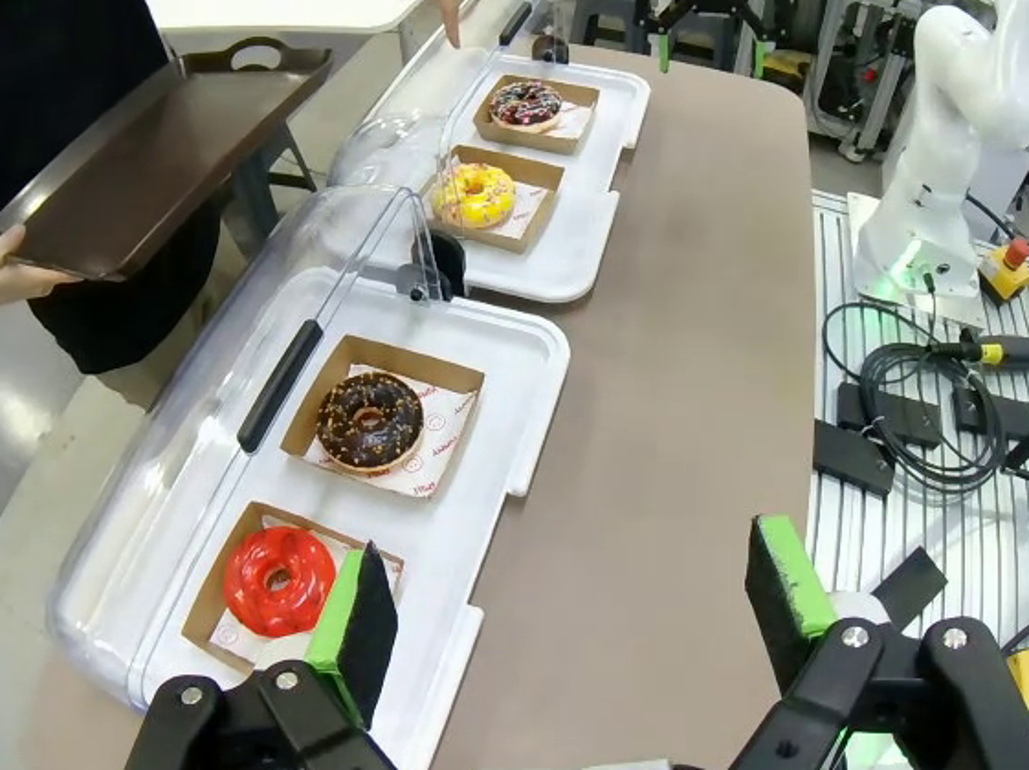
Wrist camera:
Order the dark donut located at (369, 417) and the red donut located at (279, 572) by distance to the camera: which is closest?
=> The red donut is in front.
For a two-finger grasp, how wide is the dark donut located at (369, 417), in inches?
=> It measures about 3.6 inches.
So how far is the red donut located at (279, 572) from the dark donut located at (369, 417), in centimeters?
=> My estimate is 15.3 centimeters.
